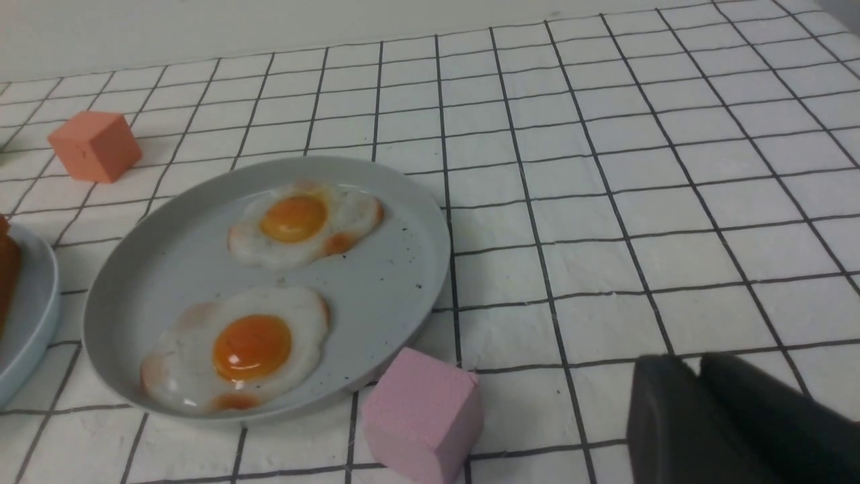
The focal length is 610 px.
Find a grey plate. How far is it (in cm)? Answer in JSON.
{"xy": [396, 269], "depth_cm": 32.4}
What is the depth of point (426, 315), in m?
0.283
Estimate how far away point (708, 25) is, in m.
0.494
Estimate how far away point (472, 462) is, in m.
0.242
